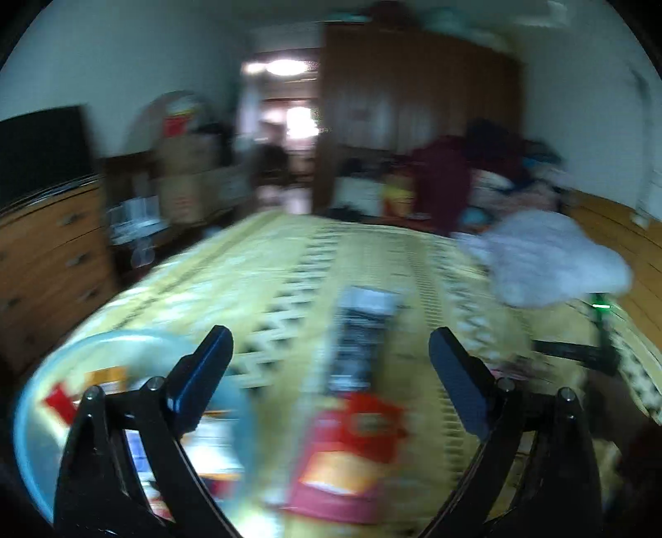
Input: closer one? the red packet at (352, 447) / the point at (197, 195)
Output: the red packet at (352, 447)
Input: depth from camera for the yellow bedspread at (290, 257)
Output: 87.0 centimetres
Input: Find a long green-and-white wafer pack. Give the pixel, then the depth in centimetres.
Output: no long green-and-white wafer pack in view
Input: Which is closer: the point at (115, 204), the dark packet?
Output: the dark packet
